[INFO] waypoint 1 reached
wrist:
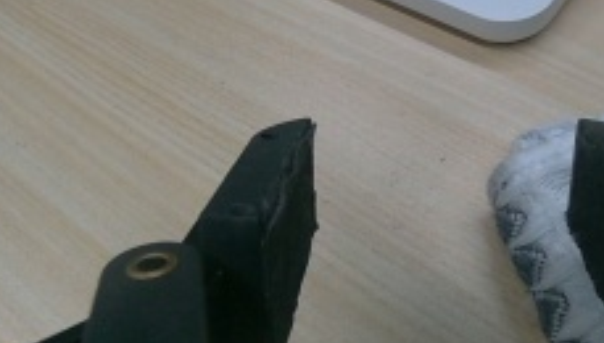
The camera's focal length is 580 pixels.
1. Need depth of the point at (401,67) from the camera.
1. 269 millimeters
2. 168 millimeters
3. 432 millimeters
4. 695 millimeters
2.
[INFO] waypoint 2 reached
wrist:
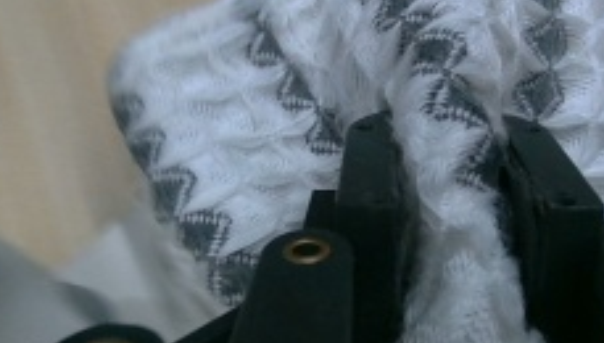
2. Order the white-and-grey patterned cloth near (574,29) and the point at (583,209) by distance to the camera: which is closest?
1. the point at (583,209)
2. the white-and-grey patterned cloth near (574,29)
1.
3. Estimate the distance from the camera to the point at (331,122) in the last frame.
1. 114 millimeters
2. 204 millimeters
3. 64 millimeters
1.
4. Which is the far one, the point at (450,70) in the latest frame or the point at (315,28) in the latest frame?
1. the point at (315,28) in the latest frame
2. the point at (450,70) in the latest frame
1.
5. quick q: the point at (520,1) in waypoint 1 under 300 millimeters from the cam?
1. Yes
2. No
1.
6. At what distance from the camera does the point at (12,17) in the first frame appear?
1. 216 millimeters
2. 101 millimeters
1.
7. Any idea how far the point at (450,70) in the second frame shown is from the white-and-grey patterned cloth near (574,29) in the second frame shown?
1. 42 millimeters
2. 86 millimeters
1.
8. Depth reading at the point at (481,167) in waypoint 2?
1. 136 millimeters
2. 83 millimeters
2.
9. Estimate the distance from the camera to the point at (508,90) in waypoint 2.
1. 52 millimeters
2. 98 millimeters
2.
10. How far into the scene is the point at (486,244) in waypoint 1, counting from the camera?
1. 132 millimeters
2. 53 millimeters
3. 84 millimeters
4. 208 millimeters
1.
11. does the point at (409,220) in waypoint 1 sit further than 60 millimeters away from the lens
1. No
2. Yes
2.
